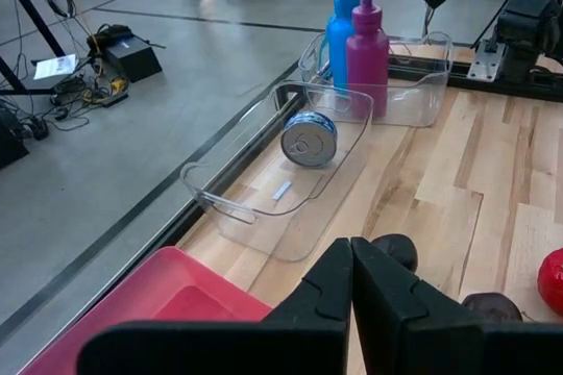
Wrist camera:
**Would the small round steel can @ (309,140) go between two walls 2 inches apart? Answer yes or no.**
No

